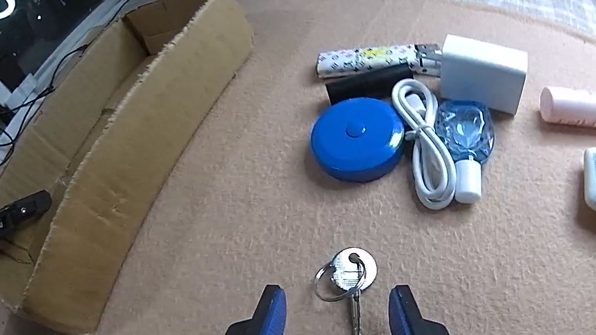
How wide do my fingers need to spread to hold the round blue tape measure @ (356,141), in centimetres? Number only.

4.8

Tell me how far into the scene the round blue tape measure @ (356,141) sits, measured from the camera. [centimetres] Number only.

16.7

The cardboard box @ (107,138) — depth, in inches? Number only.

5.7

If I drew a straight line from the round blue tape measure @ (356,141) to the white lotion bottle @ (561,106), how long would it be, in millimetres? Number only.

116

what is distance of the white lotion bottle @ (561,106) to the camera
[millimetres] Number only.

146

